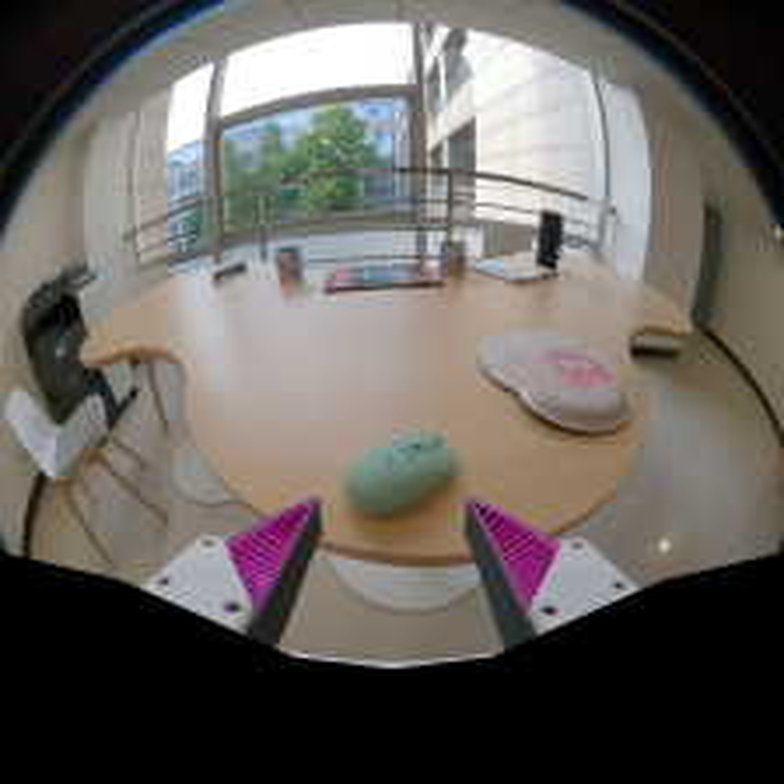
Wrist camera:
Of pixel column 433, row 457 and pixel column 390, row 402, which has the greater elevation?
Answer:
pixel column 433, row 457
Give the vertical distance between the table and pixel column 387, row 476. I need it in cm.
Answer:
roughly 3.0 cm
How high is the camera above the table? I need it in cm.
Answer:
roughly 22.1 cm
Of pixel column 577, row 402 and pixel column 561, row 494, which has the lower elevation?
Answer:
pixel column 561, row 494
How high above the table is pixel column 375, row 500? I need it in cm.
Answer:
roughly 2.0 cm
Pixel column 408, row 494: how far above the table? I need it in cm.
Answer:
roughly 1.7 cm
